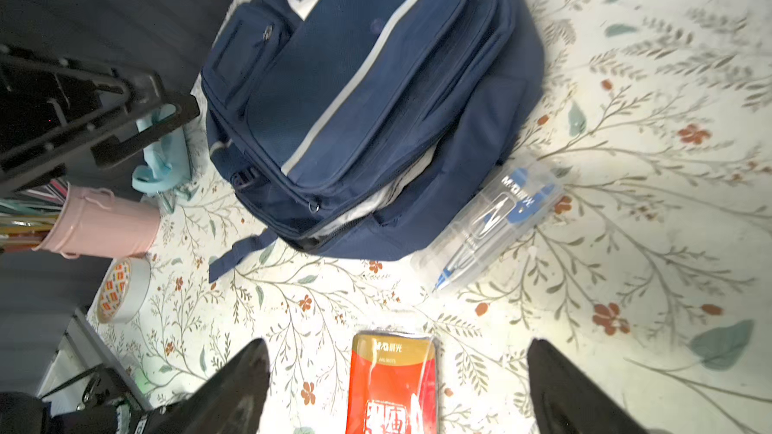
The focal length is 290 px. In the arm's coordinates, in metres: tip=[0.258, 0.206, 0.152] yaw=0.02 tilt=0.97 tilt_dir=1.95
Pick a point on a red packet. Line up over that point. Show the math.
Red packet: at (390, 395)
Where the gripper would land: (488, 339)
Offset right in the picture ~ -0.078 m
Offset up in the picture ~ -0.037 m
Picture right, in the arm's axes = (cos(yaw), sin(yaw)) = (cos(0.02), sin(0.02)) = (1.000, 0.020)
Picture up, in the arm's axes = (-sin(yaw), cos(yaw)) = (-0.020, 1.000)
Move = offset right * picture right + offset up * picture up = -0.078 * (1.000, 0.020) + (-0.037) * (-0.020, 1.000) = (-0.077, -0.039) m
Goal = tip + move = (0.258, 0.206) + (-0.077, -0.039) = (0.181, 0.167) m
Distance to move = sqrt((-0.077)**2 + (-0.039)**2) = 0.086 m
Lined up to begin with (within 0.02 m)? 0.086 >= 0.02, so no
